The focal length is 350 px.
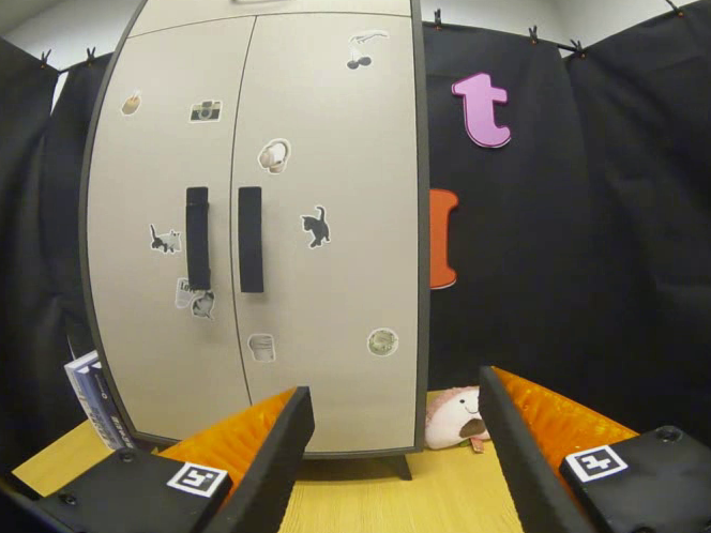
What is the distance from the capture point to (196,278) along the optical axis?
430 millimetres

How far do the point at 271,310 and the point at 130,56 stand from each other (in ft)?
1.869

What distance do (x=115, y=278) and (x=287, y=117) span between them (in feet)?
1.291

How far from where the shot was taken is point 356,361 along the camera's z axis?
19.30 inches

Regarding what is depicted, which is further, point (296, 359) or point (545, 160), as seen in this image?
point (545, 160)

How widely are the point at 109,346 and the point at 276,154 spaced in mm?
469

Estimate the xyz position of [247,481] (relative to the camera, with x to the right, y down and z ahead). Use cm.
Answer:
(-3.3, 7.3, 7.9)

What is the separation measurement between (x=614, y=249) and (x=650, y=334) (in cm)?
34.0

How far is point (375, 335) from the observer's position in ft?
1.586

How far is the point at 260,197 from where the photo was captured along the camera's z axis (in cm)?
41.6

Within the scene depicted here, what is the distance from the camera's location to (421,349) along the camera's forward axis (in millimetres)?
490

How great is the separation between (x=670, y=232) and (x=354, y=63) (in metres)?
0.963

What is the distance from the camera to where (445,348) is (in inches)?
41.34

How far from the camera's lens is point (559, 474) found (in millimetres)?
68

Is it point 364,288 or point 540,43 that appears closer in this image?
point 364,288

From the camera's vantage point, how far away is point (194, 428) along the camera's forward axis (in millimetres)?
502

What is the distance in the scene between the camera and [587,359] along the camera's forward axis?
0.981 metres

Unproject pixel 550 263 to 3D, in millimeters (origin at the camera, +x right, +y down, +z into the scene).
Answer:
(641, 0, 999)

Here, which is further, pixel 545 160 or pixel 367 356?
pixel 545 160

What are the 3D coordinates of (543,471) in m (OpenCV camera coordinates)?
(0.051, 0.069, 0.071)

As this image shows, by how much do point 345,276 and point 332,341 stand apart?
111 millimetres
